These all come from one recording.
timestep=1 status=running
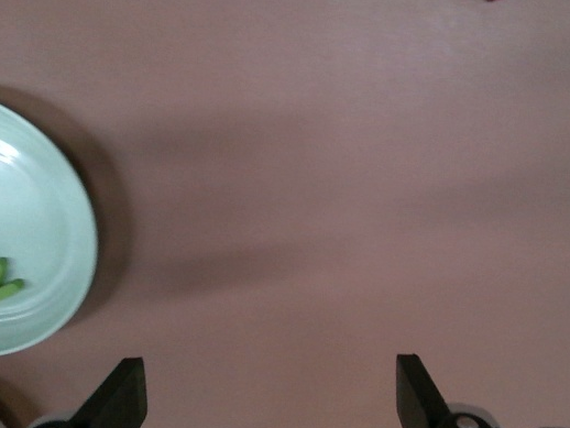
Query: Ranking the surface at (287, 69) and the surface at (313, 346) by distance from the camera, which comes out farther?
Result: The surface at (313, 346)
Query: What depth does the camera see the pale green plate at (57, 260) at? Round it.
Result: About 33 cm
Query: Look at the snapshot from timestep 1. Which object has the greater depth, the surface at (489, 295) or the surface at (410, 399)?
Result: The surface at (489, 295)
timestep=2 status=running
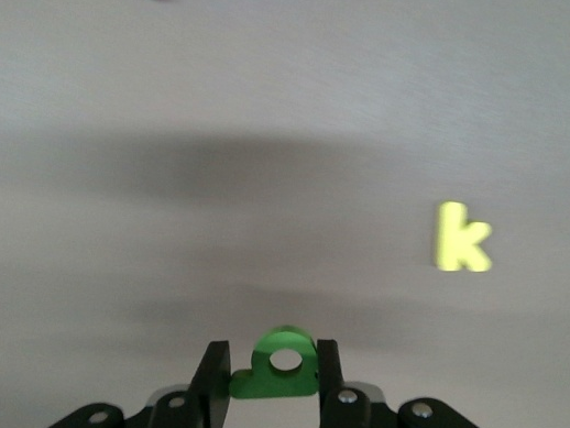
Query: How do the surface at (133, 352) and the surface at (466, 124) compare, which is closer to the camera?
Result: The surface at (466, 124)
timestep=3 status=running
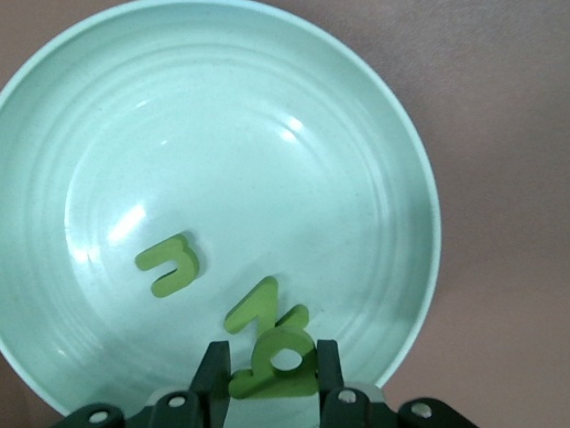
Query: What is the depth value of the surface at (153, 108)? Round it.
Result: About 19 cm
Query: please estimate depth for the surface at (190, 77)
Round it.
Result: About 19 cm
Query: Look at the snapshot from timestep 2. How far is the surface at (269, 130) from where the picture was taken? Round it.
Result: About 20 cm
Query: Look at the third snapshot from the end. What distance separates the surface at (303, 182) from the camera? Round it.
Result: About 32 cm
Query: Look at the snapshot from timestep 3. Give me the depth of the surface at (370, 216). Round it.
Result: About 19 cm
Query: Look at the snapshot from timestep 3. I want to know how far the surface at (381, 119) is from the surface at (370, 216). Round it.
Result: About 4 cm
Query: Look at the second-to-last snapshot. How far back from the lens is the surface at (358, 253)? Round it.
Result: About 21 cm
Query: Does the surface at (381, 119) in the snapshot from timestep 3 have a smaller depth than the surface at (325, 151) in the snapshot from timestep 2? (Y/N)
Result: Y
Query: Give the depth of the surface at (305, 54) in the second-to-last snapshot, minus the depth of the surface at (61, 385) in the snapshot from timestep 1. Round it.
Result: -18 cm
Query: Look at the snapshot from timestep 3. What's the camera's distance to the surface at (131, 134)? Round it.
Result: About 19 cm
